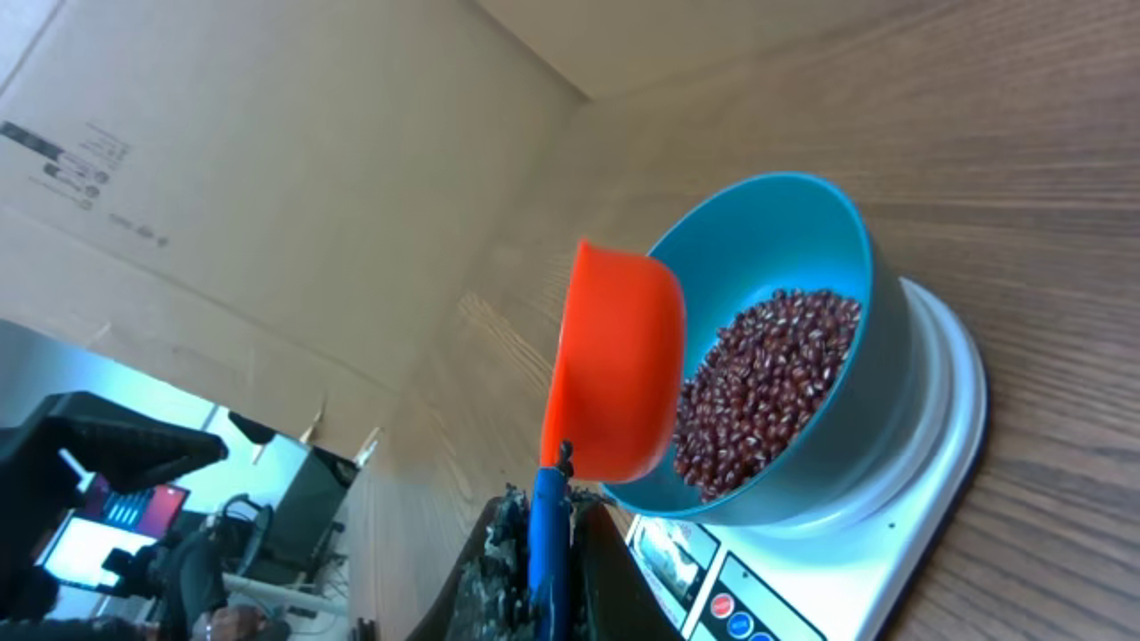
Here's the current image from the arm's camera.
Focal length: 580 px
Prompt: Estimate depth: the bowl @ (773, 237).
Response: The depth is 11.8 in.

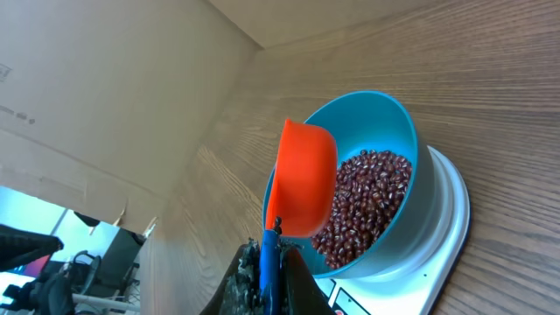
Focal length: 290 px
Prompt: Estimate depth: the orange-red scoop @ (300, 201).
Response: The depth is 5.4 in.

